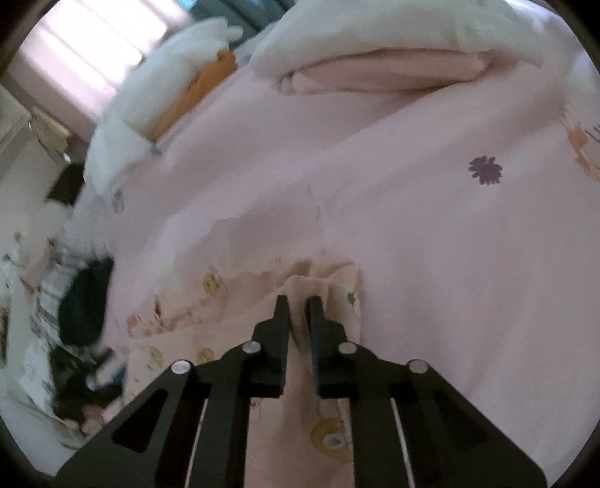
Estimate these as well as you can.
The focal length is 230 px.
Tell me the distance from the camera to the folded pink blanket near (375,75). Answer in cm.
15.5
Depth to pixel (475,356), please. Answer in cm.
7.7
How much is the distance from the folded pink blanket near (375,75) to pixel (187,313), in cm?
28.7
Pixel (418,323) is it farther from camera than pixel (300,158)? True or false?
false
